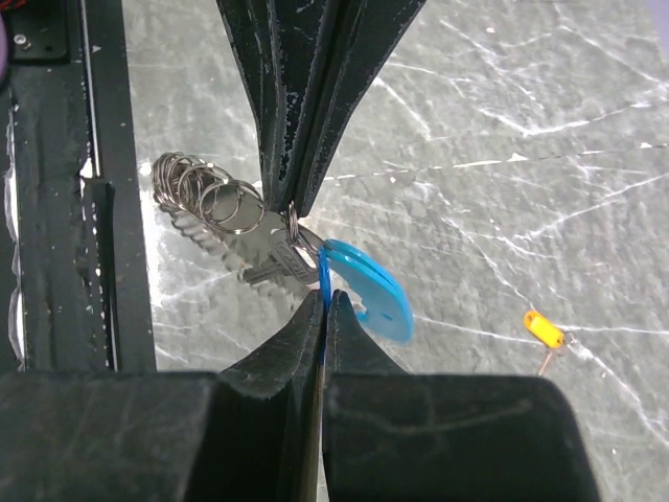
Of the two, the spot at (586, 78) and the spot at (604, 409), which one is farther back?
The spot at (586, 78)
Of the spot at (503, 189) and the spot at (74, 268), which sits deeper in the scene?
The spot at (503, 189)
Please determine how far apart the spot at (586, 78) and the spot at (503, 189) are.
22.0 cm
